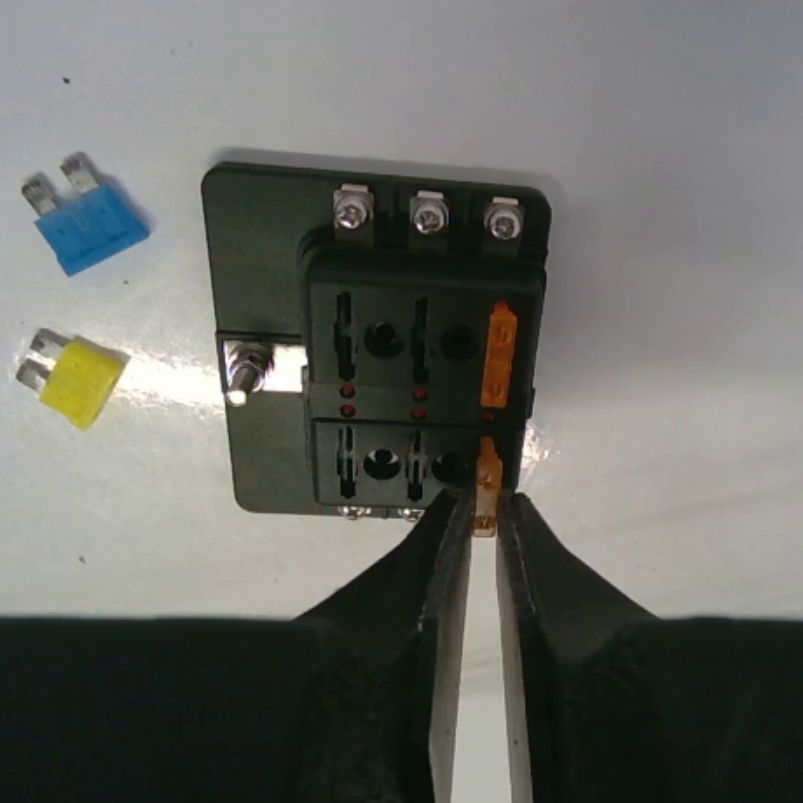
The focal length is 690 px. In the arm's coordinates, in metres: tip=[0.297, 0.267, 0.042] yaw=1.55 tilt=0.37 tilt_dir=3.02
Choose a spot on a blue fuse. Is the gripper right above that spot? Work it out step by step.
Blue fuse: at (89, 227)
Going straight down, the gripper lands at: (469, 499)
Gap right in the image ≈ -0.076 m
Gap up in the image ≈ 0.055 m
Image right, in the arm's axes = (cos(yaw), sin(yaw)) = (cos(1.55), sin(1.55)) = (0.021, 1.000)
Image up, in the arm's axes = (-sin(yaw), cos(yaw)) = (-1.000, 0.021)
Move = gap right · image right + gap up · image up = -0.076 · (0.021, 1.000) + 0.055 · (-1.000, 0.021) = (-0.057, -0.075) m
New position = tip + move = (0.297, 0.267) + (-0.057, -0.075) = (0.240, 0.192) m
Distance to move = √((-0.057)² + (-0.075)²) = 0.094 m
Lined up (within 0.02 m)? 0.094 ≥ 0.02, so no
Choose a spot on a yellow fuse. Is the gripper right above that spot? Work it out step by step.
Yellow fuse: at (74, 374)
Going straight down, the gripper lands at: (469, 499)
Gap right in the image ≈ -0.090 m
Gap up in the image ≈ 0.023 m
Image right, in the arm's axes = (cos(yaw), sin(yaw)) = (cos(1.55), sin(1.55)) = (0.021, 1.000)
Image up, in the arm's axes = (-sin(yaw), cos(yaw)) = (-1.000, 0.021)
Move = gap right · image right + gap up · image up = -0.090 · (0.021, 1.000) + 0.023 · (-1.000, 0.021) = (-0.025, -0.090) m
New position = tip + move = (0.297, 0.267) + (-0.025, -0.090) = (0.272, 0.177) m
Distance to move = √((-0.025)² + (-0.090)²) = 0.093 m
Lined up (within 0.02 m)? 0.093 ≥ 0.02, so no
